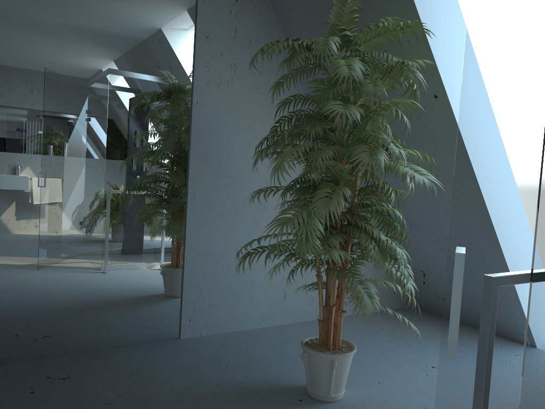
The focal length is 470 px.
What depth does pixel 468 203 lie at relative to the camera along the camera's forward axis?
2.26ft

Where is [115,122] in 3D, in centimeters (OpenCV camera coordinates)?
(-93, -48, 278)

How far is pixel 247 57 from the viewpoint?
10.5 ft

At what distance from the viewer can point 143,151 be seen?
2881 mm

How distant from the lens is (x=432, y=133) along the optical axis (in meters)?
2.87

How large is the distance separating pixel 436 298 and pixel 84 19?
3290 mm

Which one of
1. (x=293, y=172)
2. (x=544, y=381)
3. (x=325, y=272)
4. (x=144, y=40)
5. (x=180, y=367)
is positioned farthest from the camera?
(x=293, y=172)

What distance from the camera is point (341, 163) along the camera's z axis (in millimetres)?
2243

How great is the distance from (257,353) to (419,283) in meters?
1.73

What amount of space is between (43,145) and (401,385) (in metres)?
2.36

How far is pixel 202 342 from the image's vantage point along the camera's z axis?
3.05 m

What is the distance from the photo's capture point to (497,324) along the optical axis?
2.23ft

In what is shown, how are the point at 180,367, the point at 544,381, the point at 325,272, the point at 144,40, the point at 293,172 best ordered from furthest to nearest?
the point at 293,172 > the point at 144,40 > the point at 180,367 > the point at 325,272 > the point at 544,381

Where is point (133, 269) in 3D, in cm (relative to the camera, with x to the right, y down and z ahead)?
(-85, 40, 291)

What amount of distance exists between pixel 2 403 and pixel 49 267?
753mm

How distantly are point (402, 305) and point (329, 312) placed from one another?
211 centimetres

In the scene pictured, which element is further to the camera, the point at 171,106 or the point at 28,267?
the point at 171,106

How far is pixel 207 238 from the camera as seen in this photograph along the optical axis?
314 cm

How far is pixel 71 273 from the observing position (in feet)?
8.90

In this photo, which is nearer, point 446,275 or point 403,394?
point 446,275

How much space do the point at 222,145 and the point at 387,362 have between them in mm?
1733

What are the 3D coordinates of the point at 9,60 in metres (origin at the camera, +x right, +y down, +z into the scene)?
(-1.37, -0.75, 2.46)

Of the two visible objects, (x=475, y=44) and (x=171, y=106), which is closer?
(x=475, y=44)
